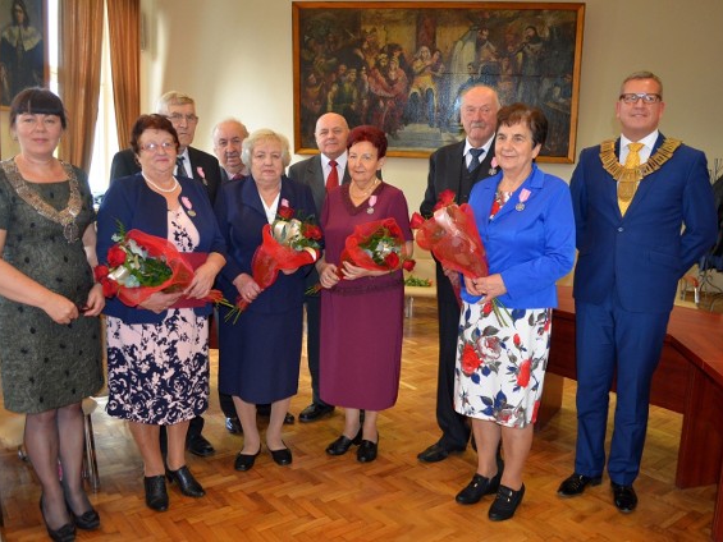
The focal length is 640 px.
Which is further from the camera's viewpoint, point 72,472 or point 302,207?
point 302,207

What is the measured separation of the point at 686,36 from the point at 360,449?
664 cm

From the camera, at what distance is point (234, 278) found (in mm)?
2969

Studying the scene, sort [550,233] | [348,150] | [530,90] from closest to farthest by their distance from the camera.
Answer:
[550,233] < [348,150] < [530,90]

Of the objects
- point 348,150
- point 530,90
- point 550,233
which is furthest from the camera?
point 530,90

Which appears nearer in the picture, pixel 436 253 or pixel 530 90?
pixel 436 253

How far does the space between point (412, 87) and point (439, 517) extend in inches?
235

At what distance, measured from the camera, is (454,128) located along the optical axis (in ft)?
25.5

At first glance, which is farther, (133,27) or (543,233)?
(133,27)

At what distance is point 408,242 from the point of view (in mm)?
3110

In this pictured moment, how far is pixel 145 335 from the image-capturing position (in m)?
2.61

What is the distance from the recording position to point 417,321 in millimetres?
6957

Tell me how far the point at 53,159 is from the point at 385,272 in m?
1.46

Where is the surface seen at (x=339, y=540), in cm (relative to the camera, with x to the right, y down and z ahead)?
(-9, 110, 260)

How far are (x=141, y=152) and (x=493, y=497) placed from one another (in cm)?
217

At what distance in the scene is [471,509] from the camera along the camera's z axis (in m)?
2.85

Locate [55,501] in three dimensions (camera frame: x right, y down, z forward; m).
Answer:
(-1.21, 0.91, 2.52)

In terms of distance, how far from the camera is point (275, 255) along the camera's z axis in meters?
2.76

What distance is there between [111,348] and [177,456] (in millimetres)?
628

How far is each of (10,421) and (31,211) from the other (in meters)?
0.95

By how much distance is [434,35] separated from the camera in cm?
762

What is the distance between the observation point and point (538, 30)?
24.2ft

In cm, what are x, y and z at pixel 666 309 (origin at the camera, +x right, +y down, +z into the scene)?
(130, 17, 270)
